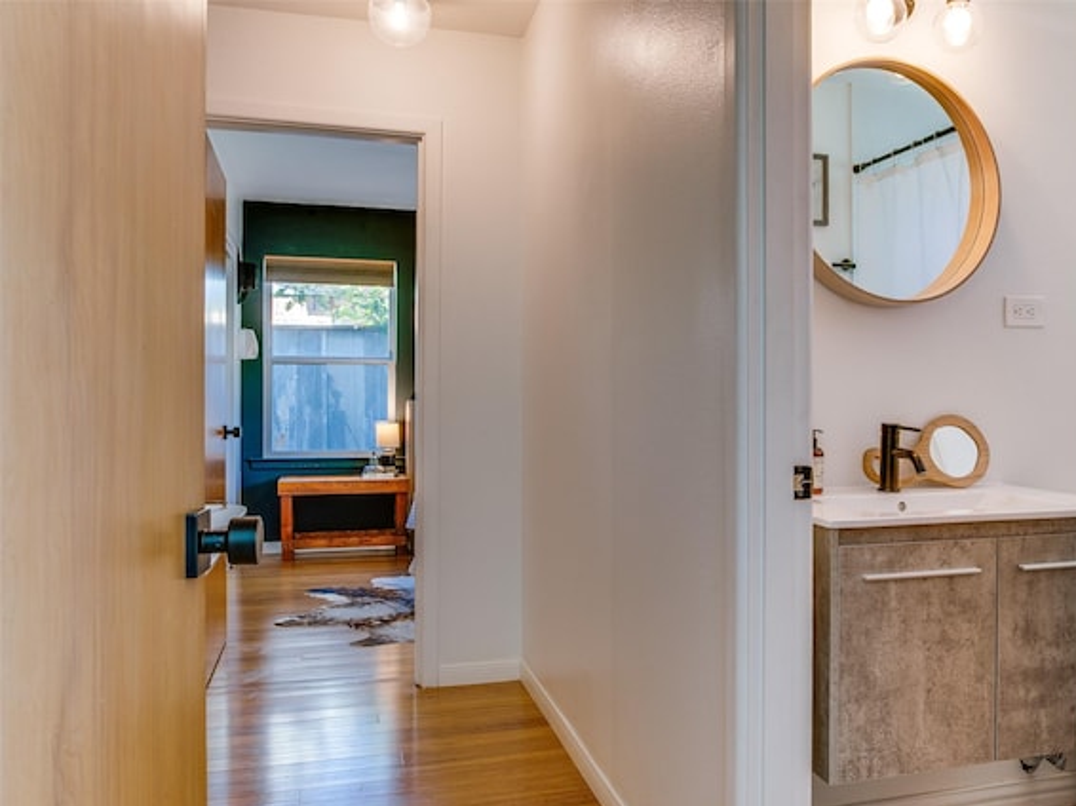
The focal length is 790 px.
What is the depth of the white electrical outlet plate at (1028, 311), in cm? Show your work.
Edges: (1003, 311), (1047, 311)
Physical span ≈ 14.2 cm
Span in pixels = 1047 − 1003 = 44 px
Distance = focal length × physical span / span in pixels = 790 × 14.2 / 44 = 255.0 cm
